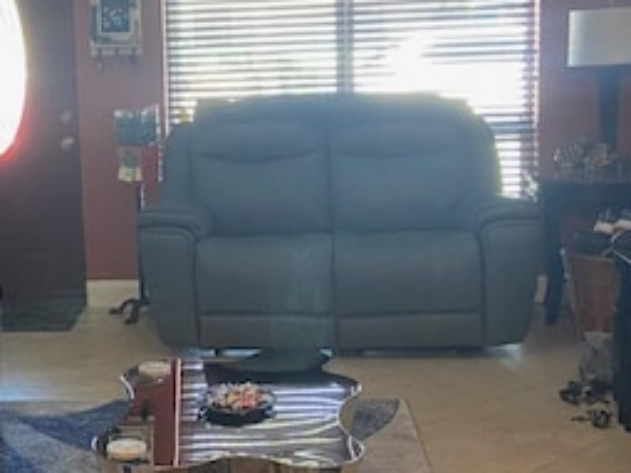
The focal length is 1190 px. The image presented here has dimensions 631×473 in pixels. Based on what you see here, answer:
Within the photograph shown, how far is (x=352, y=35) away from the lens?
5905 mm

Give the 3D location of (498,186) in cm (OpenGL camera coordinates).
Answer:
(79, 22, -539)

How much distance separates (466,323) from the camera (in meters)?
4.93

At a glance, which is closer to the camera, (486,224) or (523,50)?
(486,224)

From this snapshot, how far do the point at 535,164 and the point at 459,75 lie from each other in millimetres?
569

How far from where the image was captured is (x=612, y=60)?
531 centimetres

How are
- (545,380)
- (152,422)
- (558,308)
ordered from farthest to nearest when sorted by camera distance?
(558,308)
(545,380)
(152,422)

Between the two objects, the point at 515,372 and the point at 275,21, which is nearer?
the point at 515,372

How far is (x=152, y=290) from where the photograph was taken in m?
4.90

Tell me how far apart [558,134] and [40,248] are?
2628 millimetres

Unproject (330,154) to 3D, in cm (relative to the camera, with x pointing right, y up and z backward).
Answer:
(6, 37, -543)

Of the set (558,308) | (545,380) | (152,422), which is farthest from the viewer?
(558,308)

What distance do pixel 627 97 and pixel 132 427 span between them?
357 cm

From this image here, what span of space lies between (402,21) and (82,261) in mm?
1998

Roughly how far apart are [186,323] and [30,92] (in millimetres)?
1751

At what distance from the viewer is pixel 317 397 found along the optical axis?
11.3ft

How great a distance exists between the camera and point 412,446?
13.0 feet

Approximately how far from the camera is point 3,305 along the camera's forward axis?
5.92 m

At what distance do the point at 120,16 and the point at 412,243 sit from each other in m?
1.93

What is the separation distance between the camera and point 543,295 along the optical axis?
591cm

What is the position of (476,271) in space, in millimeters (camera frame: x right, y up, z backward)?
(631, -137, -4897)

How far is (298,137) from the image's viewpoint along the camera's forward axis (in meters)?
5.41

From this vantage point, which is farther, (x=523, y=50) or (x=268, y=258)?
(x=523, y=50)
